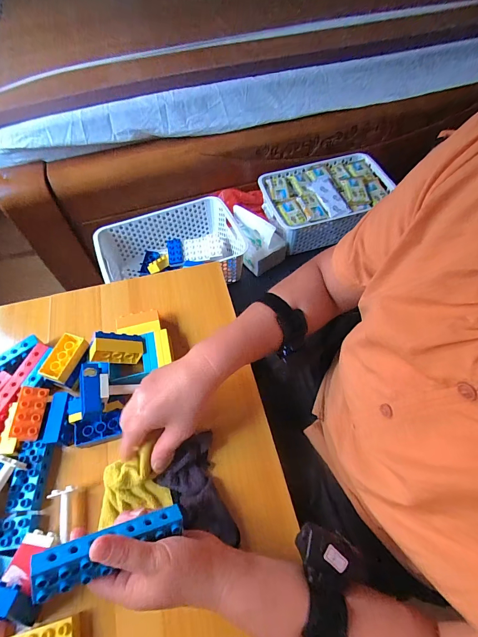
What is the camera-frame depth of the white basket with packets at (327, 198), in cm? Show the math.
Edge pixels: (265, 215), (396, 185)
Actual size parallel to the image plane ≈ 34.2 cm
Apparent size = √((396 − 265)² + (215 − 185)²) = 134 px
Focal length ≈ 330 px
Distance = focal length × actual size / apparent size = 330 × 34.2 / 134 = 84.2 cm
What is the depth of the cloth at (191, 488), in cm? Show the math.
Edge pixels: (201, 431), (234, 547)
Actual size parallel to the image plane ≈ 13.8 cm
Apparent size = √((234 − 201)² + (547 − 431)²) = 121 px
Distance = focal length × actual size / apparent size = 330 × 13.8 / 121 = 37.6 cm
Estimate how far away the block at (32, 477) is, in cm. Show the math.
Edge pixels: (37, 441), (23, 513)
Actual size parallel to the image plane ≈ 8.9 cm
Apparent size = √((37 − 23)² + (513 − 441)²) = 73 px
Distance = focal length × actual size / apparent size = 330 × 8.9 / 73 = 40.2 cm
